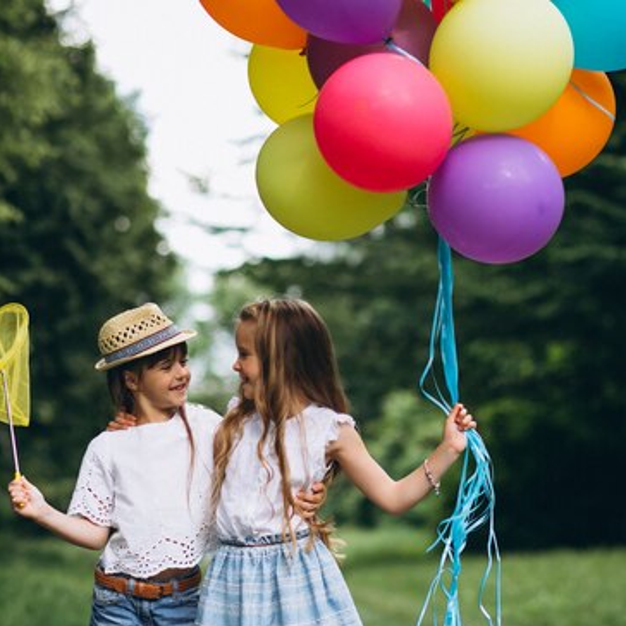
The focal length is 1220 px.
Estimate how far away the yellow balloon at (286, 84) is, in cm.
474.2
